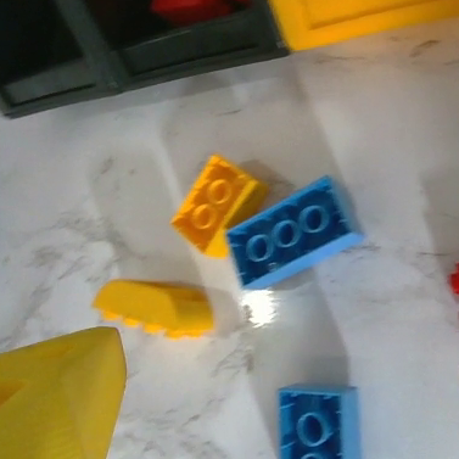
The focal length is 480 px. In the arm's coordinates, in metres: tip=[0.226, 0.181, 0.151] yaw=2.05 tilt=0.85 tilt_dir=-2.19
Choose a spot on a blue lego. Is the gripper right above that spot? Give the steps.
Blue lego: at (294, 230)
Going straight down, the gripper lands at: (441, 337)
Offset right in the image ≈ -0.063 m
Offset up in the image ≈ 0.050 m
Image right, in the arm's axes = (cos(yaw), sin(yaw)) = (cos(2.05), sin(2.05)) = (-0.461, 0.887)
Image up, in the arm's axes = (-sin(yaw), cos(yaw)) = (-0.887, -0.461)
Move = offset right × image right + offset up × image up = -0.063 × (-0.461, 0.887) + 0.050 × (-0.887, -0.461) = (-0.015, -0.079) m
Target = tip + move = (0.226, 0.181) + (-0.015, -0.079) = (0.211, 0.102) m
Length of the move = √((-0.015)² + (-0.079)²) = 0.080 m
Lined up (within 0.02 m)? 0.080 ≥ 0.02, so no
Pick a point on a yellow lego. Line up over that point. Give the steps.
Yellow lego: at (217, 201)
Going straight down, the gripper lands at: (441, 337)
Offset right in the image ≈ -0.108 m
Offset up in the image ≈ 0.070 m
Image right, in the arm's axes = (cos(yaw), sin(yaw)) = (cos(2.05), sin(2.05)) = (-0.461, 0.887)
Image up, in the arm's axes = (-sin(yaw), cos(yaw)) = (-0.887, -0.461)
Move = offset right × image right + offset up × image up = -0.108 × (-0.461, 0.887) + 0.070 × (-0.887, -0.461) = (-0.012, -0.128) m
Target = tip + move = (0.226, 0.181) + (-0.012, -0.128) = (0.214, 0.053) m
Length of the move = √((-0.012)² + (-0.128)²) = 0.129 m
Lined up to begin with (within 0.02 m)? 0.129 ≥ 0.02, so no
